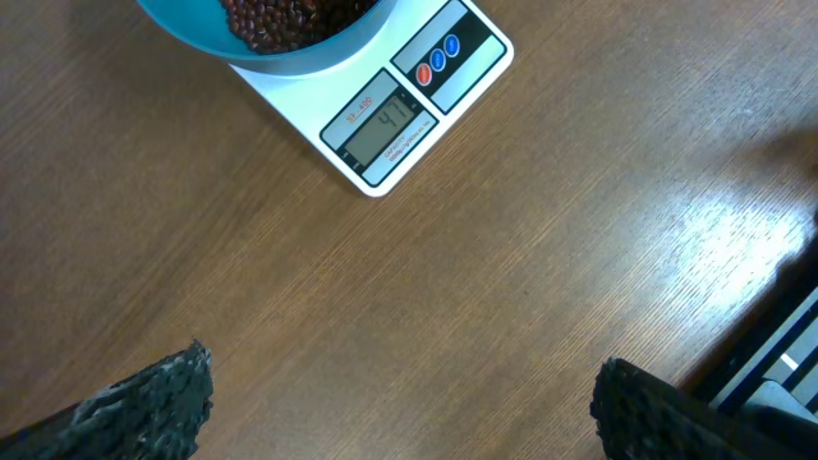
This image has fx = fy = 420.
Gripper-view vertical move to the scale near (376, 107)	up
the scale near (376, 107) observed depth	29.5 centimetres
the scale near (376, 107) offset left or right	2.4 centimetres to the left
